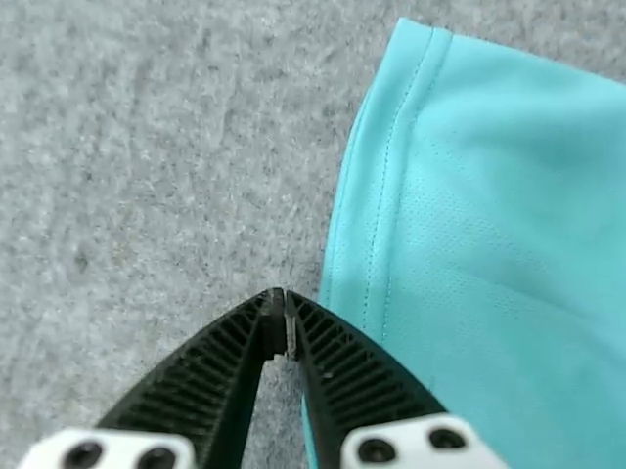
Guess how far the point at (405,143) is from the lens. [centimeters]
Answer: I'd estimate 15.2 cm.
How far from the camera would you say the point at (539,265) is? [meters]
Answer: I'd estimate 0.145 m.
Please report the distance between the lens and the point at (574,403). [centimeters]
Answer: Its depth is about 14.0 cm.
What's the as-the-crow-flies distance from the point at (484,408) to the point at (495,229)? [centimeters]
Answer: 5.7 cm or so.
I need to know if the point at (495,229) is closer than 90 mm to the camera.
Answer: No
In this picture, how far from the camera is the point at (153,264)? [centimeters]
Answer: That's 15.5 cm.
